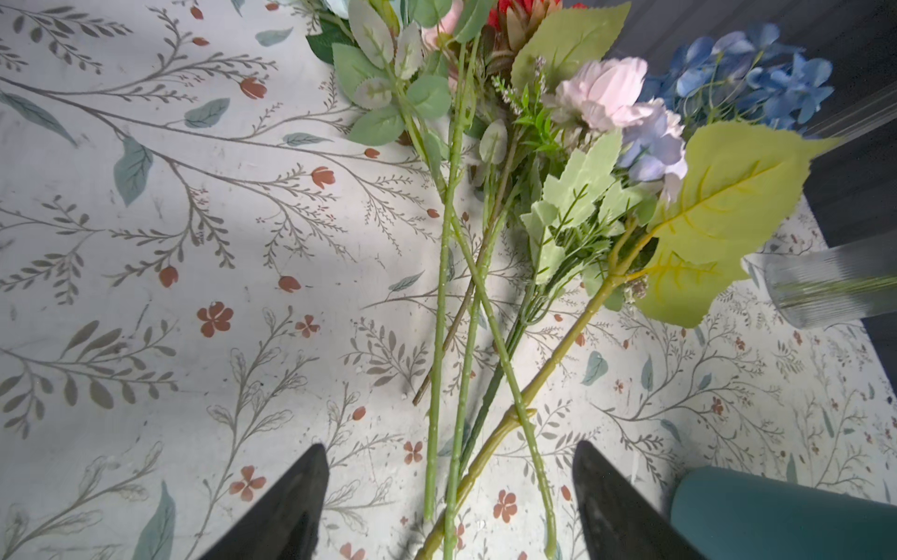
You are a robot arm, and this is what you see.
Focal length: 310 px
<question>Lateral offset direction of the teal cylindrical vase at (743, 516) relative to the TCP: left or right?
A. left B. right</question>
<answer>B. right</answer>
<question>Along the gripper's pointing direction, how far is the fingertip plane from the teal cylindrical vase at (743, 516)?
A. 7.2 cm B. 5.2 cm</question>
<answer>B. 5.2 cm</answer>
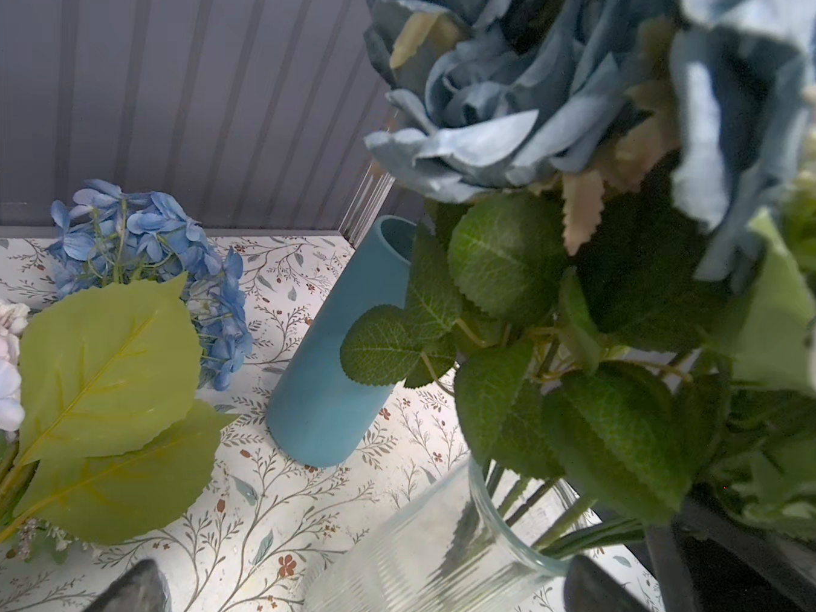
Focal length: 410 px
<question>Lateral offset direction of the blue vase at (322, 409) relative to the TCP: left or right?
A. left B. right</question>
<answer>A. left</answer>
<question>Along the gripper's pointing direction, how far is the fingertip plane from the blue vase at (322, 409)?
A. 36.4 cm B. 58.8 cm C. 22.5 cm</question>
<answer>C. 22.5 cm</answer>
